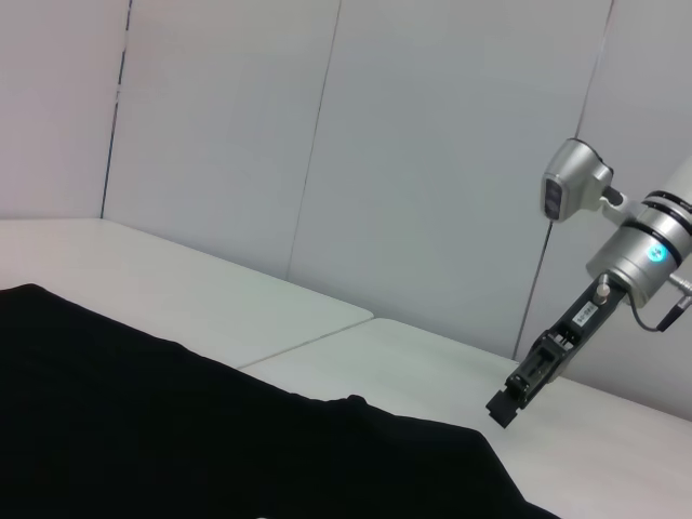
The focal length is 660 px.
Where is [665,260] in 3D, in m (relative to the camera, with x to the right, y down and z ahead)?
(0.280, -0.003, 0.570)

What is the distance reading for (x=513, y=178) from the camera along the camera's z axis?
34.54 inches

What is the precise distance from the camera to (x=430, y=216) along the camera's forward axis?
0.929 metres

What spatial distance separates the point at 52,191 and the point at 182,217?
20.4 cm

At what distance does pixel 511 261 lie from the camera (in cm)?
89.2

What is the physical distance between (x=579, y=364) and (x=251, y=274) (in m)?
0.487

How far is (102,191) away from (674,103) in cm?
87.9

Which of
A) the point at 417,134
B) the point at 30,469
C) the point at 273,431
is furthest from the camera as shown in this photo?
the point at 417,134

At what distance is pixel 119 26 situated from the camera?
42.10 inches

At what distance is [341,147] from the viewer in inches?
38.10

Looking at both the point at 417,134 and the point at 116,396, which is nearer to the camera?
the point at 116,396

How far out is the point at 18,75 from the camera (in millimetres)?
960

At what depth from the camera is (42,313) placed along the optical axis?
2.214 ft

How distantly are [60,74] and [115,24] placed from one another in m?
0.126

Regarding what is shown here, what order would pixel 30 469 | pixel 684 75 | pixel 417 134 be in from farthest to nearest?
pixel 417 134
pixel 684 75
pixel 30 469

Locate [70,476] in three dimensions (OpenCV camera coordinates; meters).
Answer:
(-0.171, 0.136, 0.425)

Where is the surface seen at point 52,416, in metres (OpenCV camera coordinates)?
(-0.211, 0.113, 0.491)

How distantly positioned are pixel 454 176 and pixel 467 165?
0.075ft

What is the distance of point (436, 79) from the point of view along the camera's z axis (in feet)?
2.948

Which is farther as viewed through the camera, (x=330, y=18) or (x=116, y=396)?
(x=330, y=18)

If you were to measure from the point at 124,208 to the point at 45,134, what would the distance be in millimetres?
173

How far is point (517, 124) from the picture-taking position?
2.841 ft
